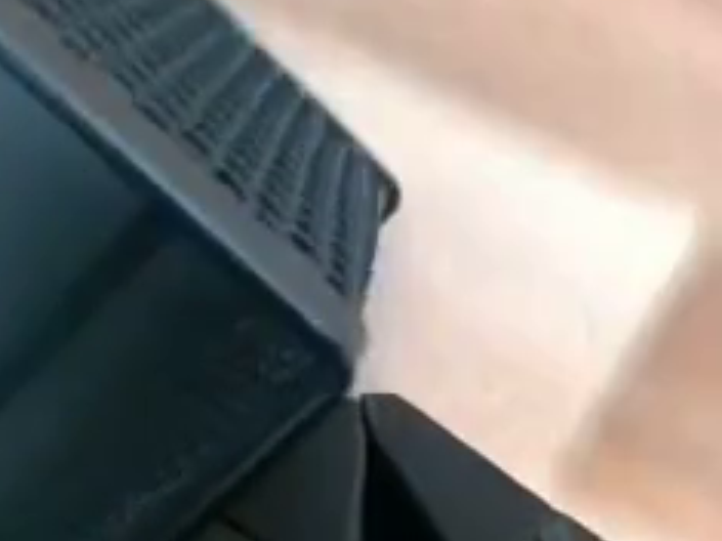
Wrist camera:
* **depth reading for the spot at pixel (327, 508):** 7.5 cm
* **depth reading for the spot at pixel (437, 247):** 10.6 cm
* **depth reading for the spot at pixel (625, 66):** 10.0 cm
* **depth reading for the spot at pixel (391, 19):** 10.0 cm
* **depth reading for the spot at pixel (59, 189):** 12.3 cm
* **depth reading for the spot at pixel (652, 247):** 10.4 cm
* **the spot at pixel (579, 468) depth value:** 11.1 cm
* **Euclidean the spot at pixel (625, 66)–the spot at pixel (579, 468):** 4.3 cm
